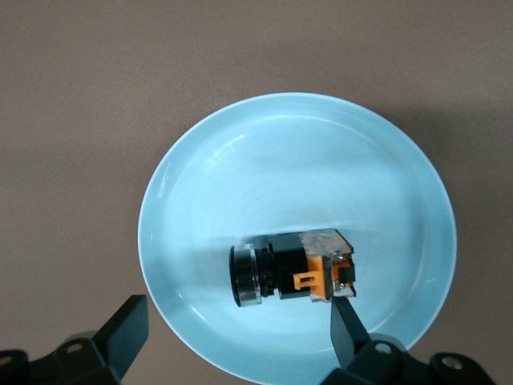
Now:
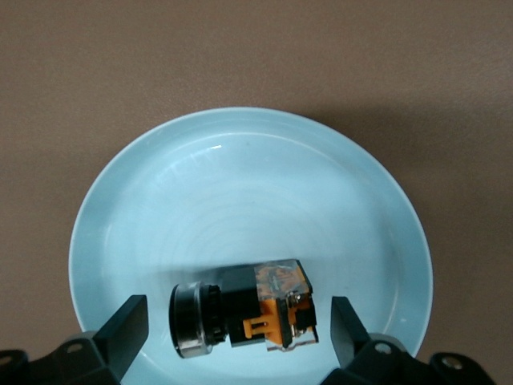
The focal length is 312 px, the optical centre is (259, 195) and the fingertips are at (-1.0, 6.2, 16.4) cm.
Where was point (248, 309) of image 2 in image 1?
[298, 265]
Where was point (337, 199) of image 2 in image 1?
[374, 178]
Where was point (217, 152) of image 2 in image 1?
[270, 133]
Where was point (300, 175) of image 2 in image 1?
[343, 155]
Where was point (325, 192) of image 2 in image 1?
[365, 172]
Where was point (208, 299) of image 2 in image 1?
[262, 258]
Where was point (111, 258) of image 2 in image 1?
[172, 224]
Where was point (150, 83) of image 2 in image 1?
[213, 69]
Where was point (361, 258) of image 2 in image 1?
[392, 231]
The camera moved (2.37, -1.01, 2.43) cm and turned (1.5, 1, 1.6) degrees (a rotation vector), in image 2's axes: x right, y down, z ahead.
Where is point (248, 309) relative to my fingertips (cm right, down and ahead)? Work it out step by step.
Same point in image 1: (298, 265)
Lens distortion: small
Without the rotation = (298, 265) rotated by (-1.5, -1, -1.6) degrees = (295, 272)
Shift in x = 295 - 248 = 47 px
Pixels from centre = 295 - 259 = 36 px
Depth = (focal length * move right - pixels from centre * move ahead) / shift = (312 * 2.37 - 36 * 2.43) / 47 = (739.44 - 87.48) / 47 = 651.96 / 47 = 13.9 cm
Right of the camera = (x - centre x) * depth / focal length = (248 - 259) * 13.9 / 312 = -0.5 cm
Down from the camera = (y - centre y) * depth / focal length = (309 - 195) * 13.9 / 312 = 5.1 cm
From the fingertips = (right, down, depth) - fingertips = (-0.5, 5.1, 13.9) - (-1.0, 6.2, 16.4) = (0.5, -1.1, -2.5) cm
Between the fingers? maybe
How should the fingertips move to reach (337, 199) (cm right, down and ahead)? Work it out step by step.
Same point in image 1: (374, 178)
Lens distortion: small
Without the rotation = (374, 178) rotated by (-1.5, -1, -1.6) degrees = (367, 183)
Shift in x = 367 - 337 = 30 px
Pixels from centre = 367 - 259 = 108 px
Depth = (focal length * move right - pixels from centre * move ahead) / shift = (312 * 2.37 - 108 * 2.43) / 30 = (739.44 - 262.44) / 30 = 477 / 30 = 15.9 cm
Right of the camera = (x - centre x) * depth / focal length = (337 - 259) * 15.9 / 312 = 4.0 cm
Down from the camera = (y - centre y) * depth / focal length = (199 - 195) * 15.9 / 312 = 0.2 cm
From the fingertips = (right, down, depth) - fingertips = (4.0, 0.2, 15.9) - (-1.0, 6.2, 16.4) = (5.0, -6.0, -0.5) cm
Between the fingers? no
